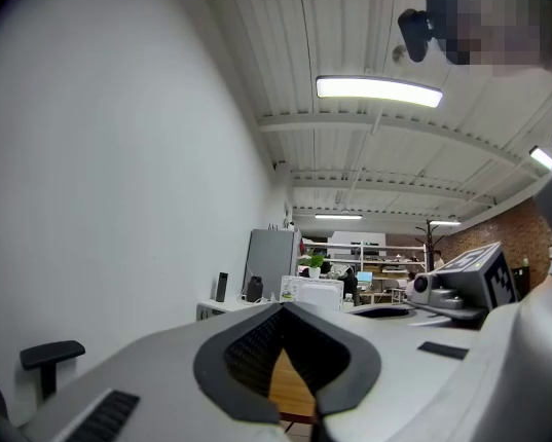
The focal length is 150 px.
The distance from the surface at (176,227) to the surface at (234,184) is 72 centimetres.
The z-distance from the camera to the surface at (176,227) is 78 centimetres.
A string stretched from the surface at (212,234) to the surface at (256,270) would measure 71 centimetres.
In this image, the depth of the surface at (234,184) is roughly 137 centimetres.
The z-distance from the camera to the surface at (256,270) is 159 centimetres.
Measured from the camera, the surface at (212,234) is 109 centimetres away.
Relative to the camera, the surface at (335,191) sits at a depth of 325 centimetres.
